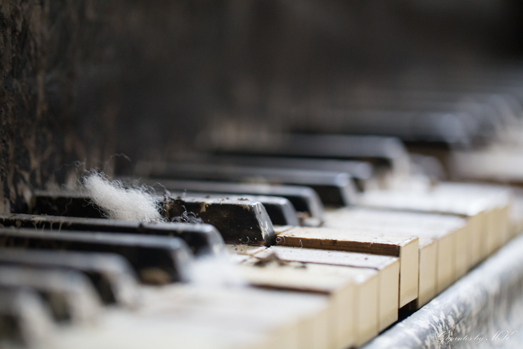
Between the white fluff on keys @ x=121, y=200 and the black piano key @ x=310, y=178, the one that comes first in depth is the white fluff on keys.
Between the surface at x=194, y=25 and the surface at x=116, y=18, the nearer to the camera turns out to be the surface at x=116, y=18.
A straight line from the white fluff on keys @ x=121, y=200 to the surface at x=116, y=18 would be 4.3 in long.
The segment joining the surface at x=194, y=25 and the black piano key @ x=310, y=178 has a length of 4.2 in.
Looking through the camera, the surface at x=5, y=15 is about 10.0 in away.
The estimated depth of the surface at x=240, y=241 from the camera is 9.4 in.
